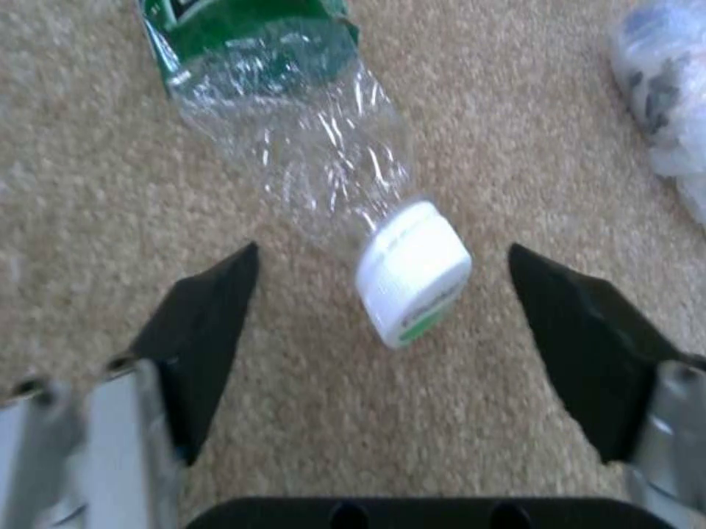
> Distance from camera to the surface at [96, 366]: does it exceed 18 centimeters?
nope
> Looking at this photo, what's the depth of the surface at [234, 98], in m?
0.12 meters
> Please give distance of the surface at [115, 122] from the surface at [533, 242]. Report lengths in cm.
17 centimeters
